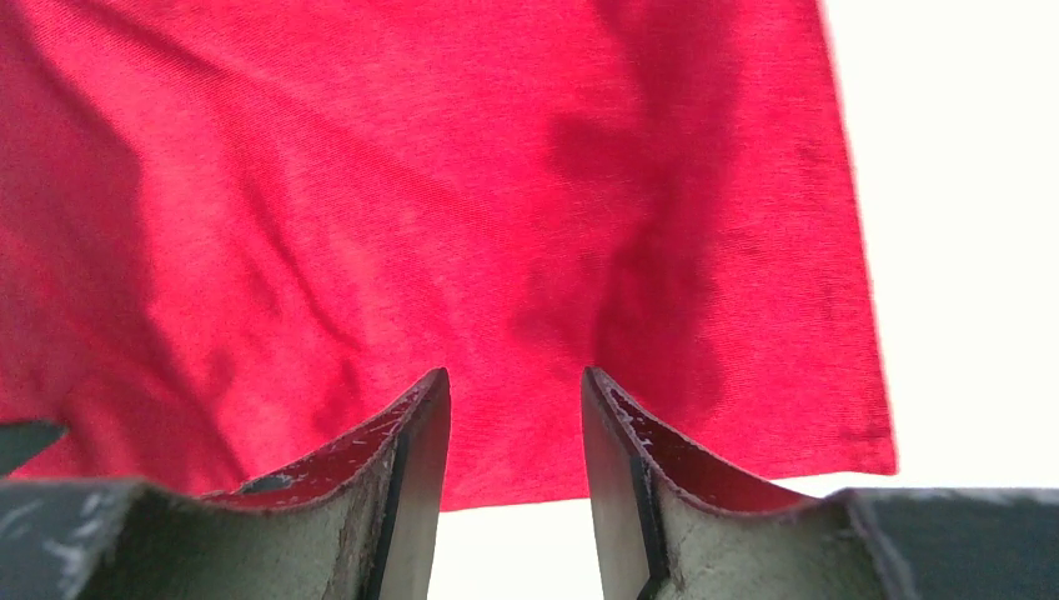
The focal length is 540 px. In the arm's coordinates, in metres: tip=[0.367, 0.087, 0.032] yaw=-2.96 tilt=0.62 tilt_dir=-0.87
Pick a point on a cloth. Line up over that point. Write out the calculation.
Cloth: pixel (344, 194)
Going straight down, the gripper lands at: (543, 342)
Error right in the picture ~ -0.067 m
Error up in the picture ~ 0.044 m
Picture right, in the arm's axes = (cos(yaw), sin(yaw)) = (cos(-2.96), sin(-2.96)) = (-0.984, -0.181)
Picture up, in the arm's axes = (-sin(yaw), cos(yaw)) = (0.181, -0.984)
Move = error right * picture right + error up * picture up = -0.067 * (-0.984, -0.181) + 0.044 * (0.181, -0.984) = (0.074, -0.031) m
New position = tip + move = (0.367, 0.087) + (0.074, -0.031) = (0.441, 0.056) m
Length of the move = sqrt(0.074**2 + (-0.031)**2) = 0.080 m
Lined up to begin with (within 0.02 m)? 0.080 >= 0.02, so no
